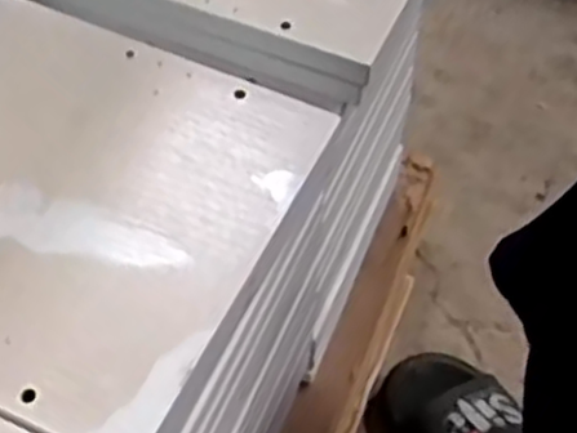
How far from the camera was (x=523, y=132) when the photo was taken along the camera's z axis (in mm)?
1038

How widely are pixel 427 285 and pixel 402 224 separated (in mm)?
128

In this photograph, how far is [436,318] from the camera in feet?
2.908

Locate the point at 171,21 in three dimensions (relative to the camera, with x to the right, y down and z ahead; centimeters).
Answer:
(-6.6, -10.9, 51.3)

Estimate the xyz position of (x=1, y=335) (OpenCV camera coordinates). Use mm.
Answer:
(-116, 48, 384)

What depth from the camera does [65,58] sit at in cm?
47.0

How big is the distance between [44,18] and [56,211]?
0.125 meters

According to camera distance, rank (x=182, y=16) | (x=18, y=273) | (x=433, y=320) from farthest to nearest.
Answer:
(x=433, y=320) → (x=182, y=16) → (x=18, y=273)

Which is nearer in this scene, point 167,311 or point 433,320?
point 167,311

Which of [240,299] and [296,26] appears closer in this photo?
[240,299]

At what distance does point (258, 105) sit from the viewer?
45.6 centimetres

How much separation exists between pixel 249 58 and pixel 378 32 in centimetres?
7.3

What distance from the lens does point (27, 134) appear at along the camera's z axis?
1.445 ft

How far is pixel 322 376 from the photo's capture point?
71.0cm

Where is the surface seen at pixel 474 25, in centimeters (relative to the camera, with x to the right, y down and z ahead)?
(23.3, -24.0, 113.6)

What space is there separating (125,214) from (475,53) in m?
0.786

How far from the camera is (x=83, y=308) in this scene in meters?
0.391

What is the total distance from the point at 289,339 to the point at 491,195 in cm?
45.3

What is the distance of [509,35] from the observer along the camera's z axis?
113.6cm

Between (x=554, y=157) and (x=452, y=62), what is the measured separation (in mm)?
175

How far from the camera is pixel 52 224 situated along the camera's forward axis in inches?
16.32

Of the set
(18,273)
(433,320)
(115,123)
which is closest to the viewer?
(18,273)
